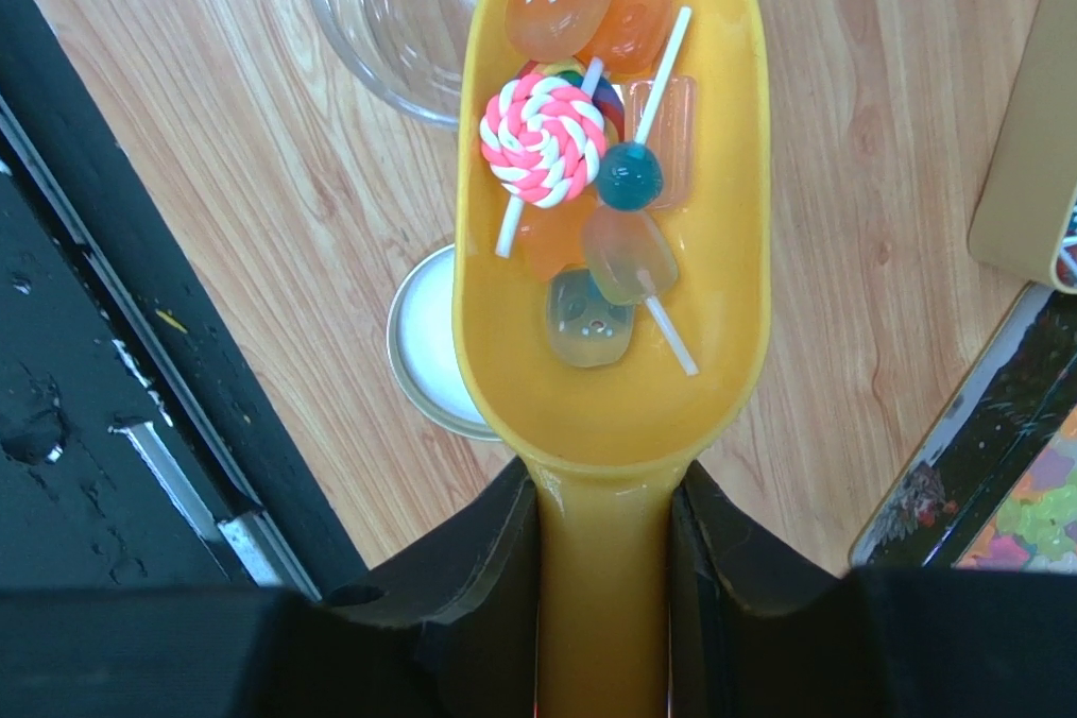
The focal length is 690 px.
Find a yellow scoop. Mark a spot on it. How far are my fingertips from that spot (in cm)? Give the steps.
Where the fingertips would meet: pixel (599, 459), depth: about 14.9 cm
Yellow scoop: pixel (608, 428), depth: about 12.4 cm
Ahead = object depth - fingertip depth = 12.4 - 14.9 = -2.5 cm
Right of the fingertips: about 0.2 cm
Down from the fingertips: about -0.8 cm
Total distance = sqrt(ahead^2 + right^2 + down^2) = sqrt((-2.5)^2 + 0.2^2 + (-0.8)^2) = 2.6 cm
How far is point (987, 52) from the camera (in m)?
0.255
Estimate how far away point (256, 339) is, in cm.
27.3
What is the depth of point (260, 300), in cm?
26.7
